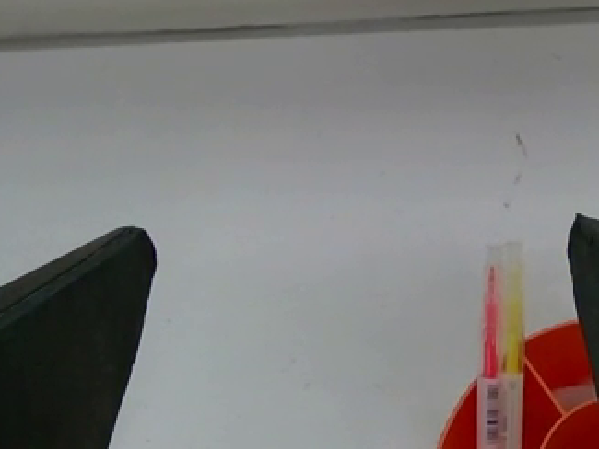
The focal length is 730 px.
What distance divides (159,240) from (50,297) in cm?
43.7

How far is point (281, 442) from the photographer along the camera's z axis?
0.43m

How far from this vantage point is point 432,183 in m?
0.49

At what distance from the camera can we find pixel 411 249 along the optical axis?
46.6 centimetres

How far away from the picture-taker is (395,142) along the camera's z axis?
0.52m

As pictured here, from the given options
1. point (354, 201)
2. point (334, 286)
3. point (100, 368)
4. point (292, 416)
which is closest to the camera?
point (100, 368)

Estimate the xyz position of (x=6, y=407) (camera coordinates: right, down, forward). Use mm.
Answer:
(-37, 23, 101)

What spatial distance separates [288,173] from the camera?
1.766ft

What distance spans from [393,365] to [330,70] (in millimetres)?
263

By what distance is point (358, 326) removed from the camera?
44.9 centimetres

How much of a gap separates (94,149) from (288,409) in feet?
1.00

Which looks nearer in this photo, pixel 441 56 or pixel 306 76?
pixel 441 56

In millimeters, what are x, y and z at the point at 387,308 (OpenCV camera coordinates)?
(54, 50, 448)

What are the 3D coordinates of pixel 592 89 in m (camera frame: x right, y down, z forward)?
(0.206, -0.094, 0.486)

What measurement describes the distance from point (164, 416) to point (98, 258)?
0.35 metres

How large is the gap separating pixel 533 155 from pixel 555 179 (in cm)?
2.6

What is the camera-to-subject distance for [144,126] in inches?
24.55

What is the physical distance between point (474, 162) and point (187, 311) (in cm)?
21.6

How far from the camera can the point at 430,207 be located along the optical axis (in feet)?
1.57

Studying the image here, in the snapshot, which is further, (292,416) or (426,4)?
(426,4)

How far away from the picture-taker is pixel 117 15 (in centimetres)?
71.7

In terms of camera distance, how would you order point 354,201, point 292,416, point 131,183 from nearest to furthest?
point 292,416, point 354,201, point 131,183
